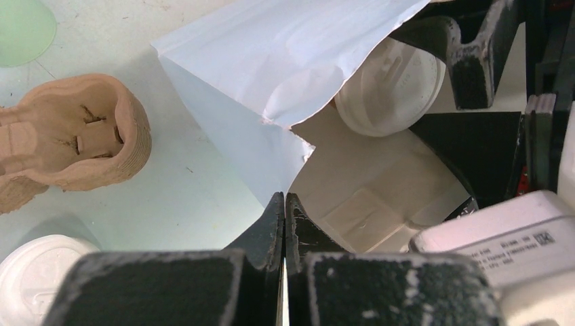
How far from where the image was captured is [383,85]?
19.6cm

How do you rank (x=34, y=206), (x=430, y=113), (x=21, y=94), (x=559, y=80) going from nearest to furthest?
(x=559, y=80) → (x=430, y=113) → (x=34, y=206) → (x=21, y=94)

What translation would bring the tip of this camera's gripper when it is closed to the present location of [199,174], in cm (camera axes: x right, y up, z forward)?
(-10.6, 0.5, 19.9)

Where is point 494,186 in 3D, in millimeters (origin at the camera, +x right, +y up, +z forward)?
(111, -12, 155)

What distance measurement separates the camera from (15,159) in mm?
263

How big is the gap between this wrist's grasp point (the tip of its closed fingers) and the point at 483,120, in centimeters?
14.2

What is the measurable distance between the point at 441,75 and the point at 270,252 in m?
0.19

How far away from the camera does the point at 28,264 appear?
28.5 cm

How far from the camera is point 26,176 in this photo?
262 mm

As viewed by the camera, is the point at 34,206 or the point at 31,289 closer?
the point at 31,289

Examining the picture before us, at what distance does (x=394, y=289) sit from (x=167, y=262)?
2.5cm

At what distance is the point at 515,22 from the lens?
0.335ft

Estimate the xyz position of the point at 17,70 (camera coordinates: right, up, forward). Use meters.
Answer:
(-0.342, 0.117, 0.364)

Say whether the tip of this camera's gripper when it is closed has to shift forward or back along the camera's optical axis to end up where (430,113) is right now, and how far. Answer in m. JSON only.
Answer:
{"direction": "forward", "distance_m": 0.067}

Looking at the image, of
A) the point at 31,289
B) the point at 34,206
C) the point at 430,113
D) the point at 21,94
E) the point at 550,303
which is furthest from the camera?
the point at 21,94

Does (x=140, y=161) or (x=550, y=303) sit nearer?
(x=550, y=303)

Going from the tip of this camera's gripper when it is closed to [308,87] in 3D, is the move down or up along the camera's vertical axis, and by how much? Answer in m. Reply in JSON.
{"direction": "up", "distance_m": 0.049}

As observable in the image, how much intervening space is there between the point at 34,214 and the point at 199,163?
188mm

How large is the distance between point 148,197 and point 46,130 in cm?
11.7

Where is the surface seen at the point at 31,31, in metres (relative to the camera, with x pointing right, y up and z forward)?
(-0.311, 0.160, 0.349)

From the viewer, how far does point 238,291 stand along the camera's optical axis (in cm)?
3.3

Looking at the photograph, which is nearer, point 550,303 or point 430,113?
point 550,303

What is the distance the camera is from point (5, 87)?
35.7 centimetres

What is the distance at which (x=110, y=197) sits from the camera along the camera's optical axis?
1.095ft

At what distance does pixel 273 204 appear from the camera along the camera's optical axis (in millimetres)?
122

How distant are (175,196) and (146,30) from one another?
0.760 feet
